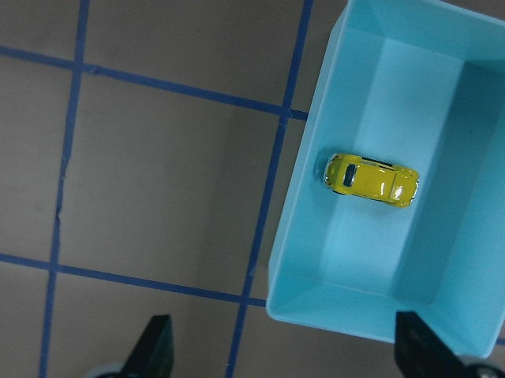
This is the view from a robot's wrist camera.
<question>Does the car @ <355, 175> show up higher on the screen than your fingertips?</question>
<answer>Yes.</answer>
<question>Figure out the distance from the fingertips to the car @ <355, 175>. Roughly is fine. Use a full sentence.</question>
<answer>The car @ <355, 175> is located 0.28 meters from the end effector's fingertips.</answer>
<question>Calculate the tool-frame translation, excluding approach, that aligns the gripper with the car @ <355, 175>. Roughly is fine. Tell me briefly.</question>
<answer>Move 0.10 meters to the right and 0.04 meters up.</answer>
